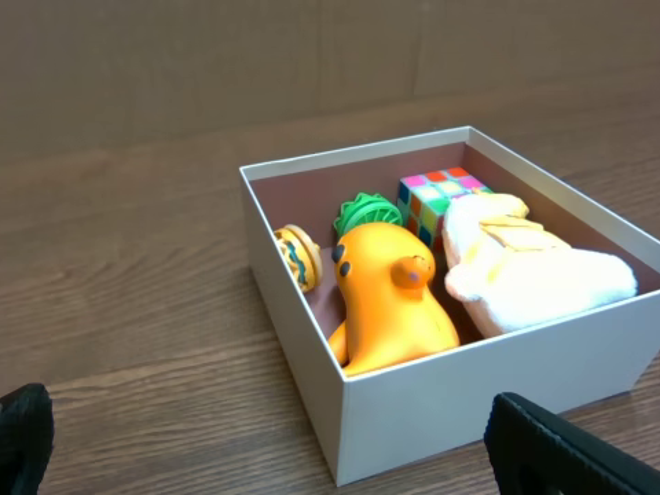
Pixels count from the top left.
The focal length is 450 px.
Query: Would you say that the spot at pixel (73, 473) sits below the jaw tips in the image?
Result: yes
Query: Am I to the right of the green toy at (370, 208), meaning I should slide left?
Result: no
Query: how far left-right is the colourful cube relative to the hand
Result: right by 4.8 inches
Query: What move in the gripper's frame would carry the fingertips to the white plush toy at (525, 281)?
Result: right by 5.4 inches, down by 1.9 inches, forward by 5.4 inches
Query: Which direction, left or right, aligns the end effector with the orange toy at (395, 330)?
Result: right
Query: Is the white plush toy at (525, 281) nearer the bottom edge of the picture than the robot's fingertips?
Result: no
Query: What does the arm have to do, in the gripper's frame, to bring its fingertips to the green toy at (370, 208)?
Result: right by 3.0 inches, down by 2.0 inches, forward by 9.8 inches
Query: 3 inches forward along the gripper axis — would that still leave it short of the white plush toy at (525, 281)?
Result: yes
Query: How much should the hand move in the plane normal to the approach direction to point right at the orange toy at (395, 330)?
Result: right by 2.6 inches, down by 2.7 inches
